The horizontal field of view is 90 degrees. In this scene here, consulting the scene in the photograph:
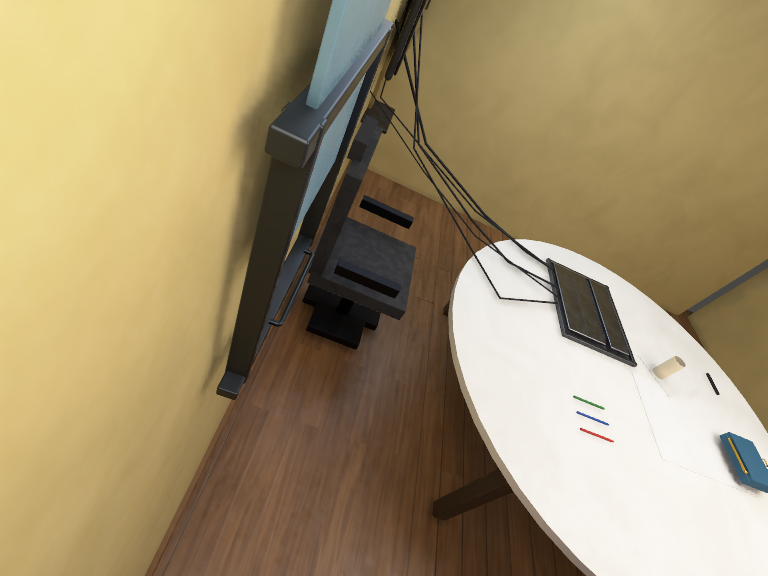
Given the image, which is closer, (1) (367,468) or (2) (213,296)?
(2) (213,296)

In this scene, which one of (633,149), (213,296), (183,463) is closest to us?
(213,296)

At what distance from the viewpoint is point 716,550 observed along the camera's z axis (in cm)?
156.7

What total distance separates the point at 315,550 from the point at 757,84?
419.9 cm

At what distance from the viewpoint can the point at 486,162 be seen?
141.02 inches

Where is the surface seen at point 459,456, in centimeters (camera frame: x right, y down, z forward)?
(43.4, 96.9, 222.0)

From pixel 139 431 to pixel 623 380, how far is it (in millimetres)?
2208

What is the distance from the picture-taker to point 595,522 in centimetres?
142.8

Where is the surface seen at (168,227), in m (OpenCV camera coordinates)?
(-0.213, -0.060, 0.381)

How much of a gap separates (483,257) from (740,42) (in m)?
2.491

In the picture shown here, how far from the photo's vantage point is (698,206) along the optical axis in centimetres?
354.6

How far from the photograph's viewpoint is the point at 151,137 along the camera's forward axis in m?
0.288

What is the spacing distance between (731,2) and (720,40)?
0.727 feet

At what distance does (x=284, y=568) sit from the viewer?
158.4 cm

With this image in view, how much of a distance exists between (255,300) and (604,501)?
1567 mm

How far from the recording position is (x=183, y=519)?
5.106 feet

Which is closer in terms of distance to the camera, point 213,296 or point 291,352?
point 213,296

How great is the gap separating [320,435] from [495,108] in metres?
2.889

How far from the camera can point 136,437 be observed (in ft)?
1.864

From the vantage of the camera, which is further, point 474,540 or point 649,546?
point 474,540

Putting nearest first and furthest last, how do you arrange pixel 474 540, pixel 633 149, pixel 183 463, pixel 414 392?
pixel 183 463 → pixel 474 540 → pixel 414 392 → pixel 633 149

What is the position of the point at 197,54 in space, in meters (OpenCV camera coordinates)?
(-0.147, -0.183, 0.303)

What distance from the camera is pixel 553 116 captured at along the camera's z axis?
3220 mm
